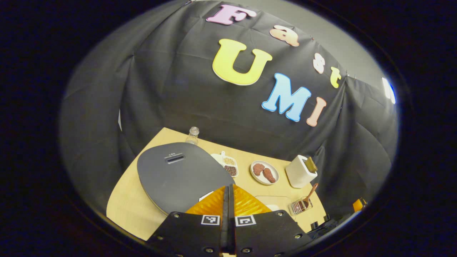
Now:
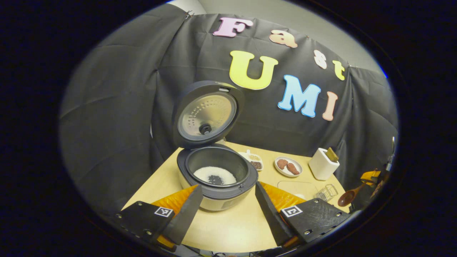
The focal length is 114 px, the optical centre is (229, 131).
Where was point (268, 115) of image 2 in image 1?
[249, 114]
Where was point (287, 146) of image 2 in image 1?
[265, 148]
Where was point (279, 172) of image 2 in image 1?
[254, 179]
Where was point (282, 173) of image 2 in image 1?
[257, 180]
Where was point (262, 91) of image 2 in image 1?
[247, 87]
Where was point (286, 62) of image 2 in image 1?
[281, 60]
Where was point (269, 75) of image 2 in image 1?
[259, 70]
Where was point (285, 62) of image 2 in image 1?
[280, 59]
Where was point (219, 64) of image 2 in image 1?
[203, 51]
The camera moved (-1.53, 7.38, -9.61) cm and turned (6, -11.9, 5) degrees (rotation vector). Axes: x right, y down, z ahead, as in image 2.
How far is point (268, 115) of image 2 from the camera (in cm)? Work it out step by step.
Match in image 1: (249, 114)
Lens distortion: small
With the camera's turn undone = (249, 114) rotated by (-6, 11.9, -5) degrees = (273, 123)
Parallax in y = 123 - 115 = 8 px, too small to triangulate
Depth ≈ 84.4 cm
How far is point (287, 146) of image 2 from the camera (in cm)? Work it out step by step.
Match in image 1: (265, 148)
Lens distortion: too large to triangulate
Depth ≈ 95.6 cm
